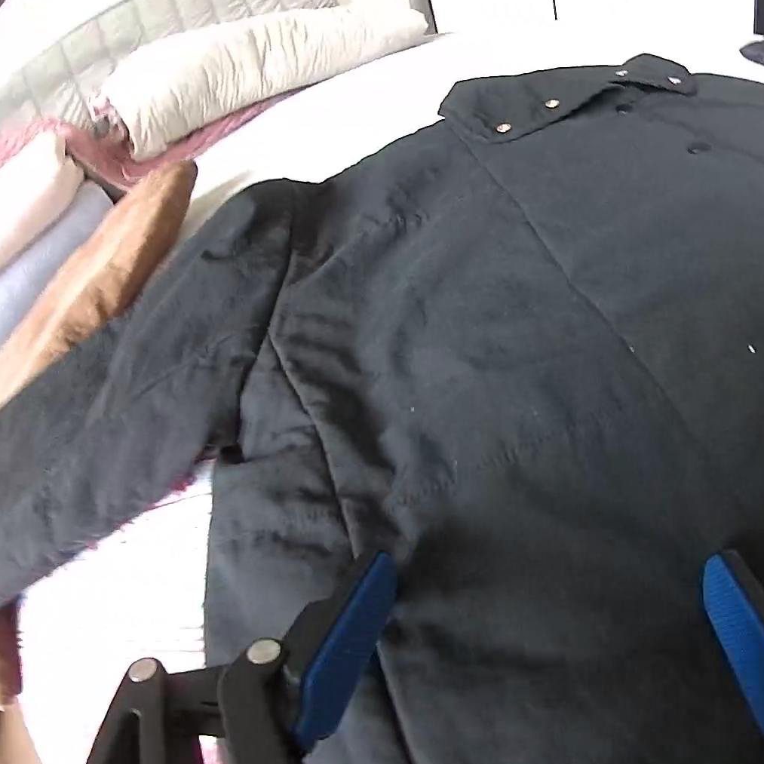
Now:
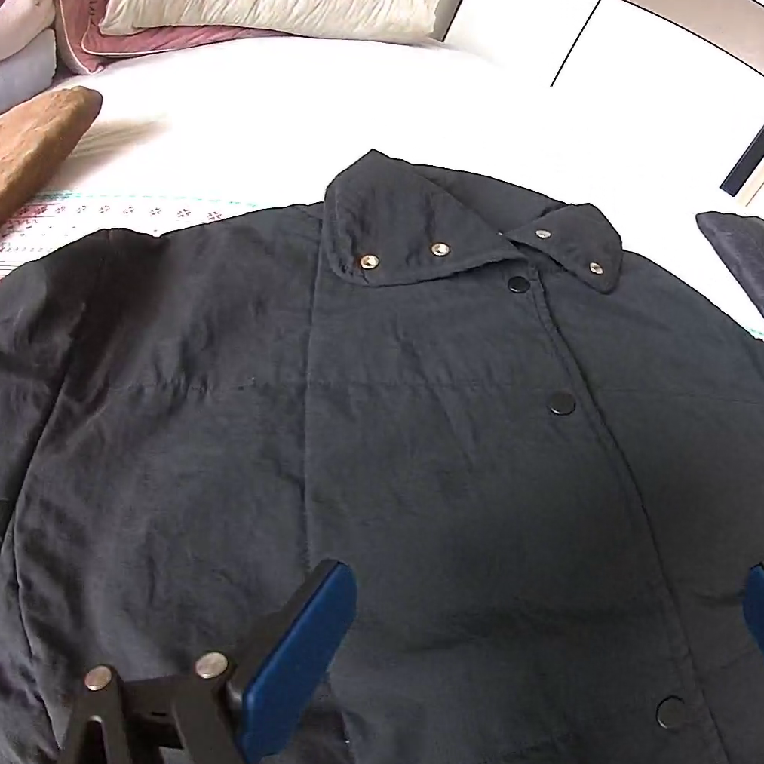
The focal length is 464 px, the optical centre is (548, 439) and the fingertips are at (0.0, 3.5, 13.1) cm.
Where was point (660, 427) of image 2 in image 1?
out of view
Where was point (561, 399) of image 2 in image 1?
[698, 145]
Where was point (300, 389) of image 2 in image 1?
[498, 188]
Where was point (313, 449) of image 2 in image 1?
[529, 204]
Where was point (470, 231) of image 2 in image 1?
[567, 87]
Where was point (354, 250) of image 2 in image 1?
[488, 125]
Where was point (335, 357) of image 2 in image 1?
[514, 170]
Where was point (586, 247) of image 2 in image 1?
[660, 73]
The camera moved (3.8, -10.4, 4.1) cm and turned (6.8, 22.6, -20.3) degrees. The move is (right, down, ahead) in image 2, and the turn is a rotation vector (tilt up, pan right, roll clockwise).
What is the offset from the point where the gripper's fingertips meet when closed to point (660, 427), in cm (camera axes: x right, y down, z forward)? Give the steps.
Same point in image 1: out of view, so can't triangulate
Depth ≈ 26.1 cm
Right of the camera = (x - centre x) · depth / focal length = (660 - 548) · 26.1 / 464 = 6.3 cm
Down from the camera = (y - centre y) · depth / focal length = (427 - 439) · 26.1 / 464 = -0.7 cm
Offset = (right, down, depth) - fingertips = (6.3, -0.7, 26.1) - (0.0, 3.5, 13.1) = (6.3, -4.2, 13.0) cm
Between the fingers? no
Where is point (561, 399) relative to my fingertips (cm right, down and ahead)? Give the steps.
Same point in image 1: (698, 145)
Lens distortion: too large to triangulate
Depth ≈ 24.3 cm
Right of the camera = (x - centre x) · depth / focal length = (561 - 548) · 24.3 / 464 = 0.7 cm
Down from the camera = (y - centre y) · depth / focal length = (399 - 439) · 24.3 / 464 = -2.1 cm
Offset = (right, down, depth) - fingertips = (0.7, -2.1, 24.3) - (0.0, 3.5, 13.1) = (0.7, -5.6, 11.2) cm
Between the fingers? no
